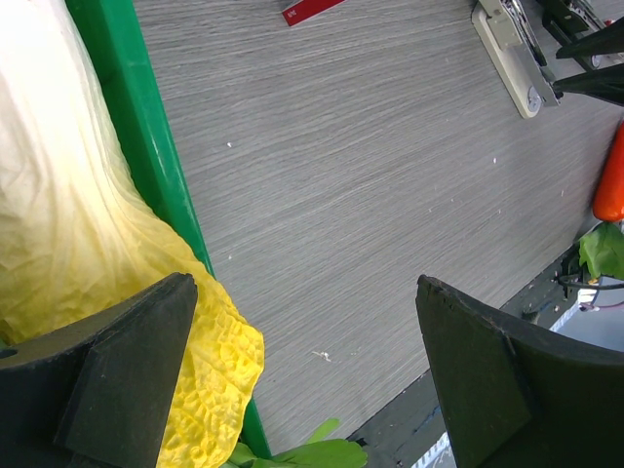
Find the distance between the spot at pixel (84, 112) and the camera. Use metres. 0.14 m
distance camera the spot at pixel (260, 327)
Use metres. 0.28 m
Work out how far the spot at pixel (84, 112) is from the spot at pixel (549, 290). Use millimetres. 616 mm
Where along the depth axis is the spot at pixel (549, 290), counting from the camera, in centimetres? 56 cm
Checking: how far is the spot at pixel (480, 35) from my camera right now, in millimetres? 363 mm
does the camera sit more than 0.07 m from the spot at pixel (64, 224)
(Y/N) Y
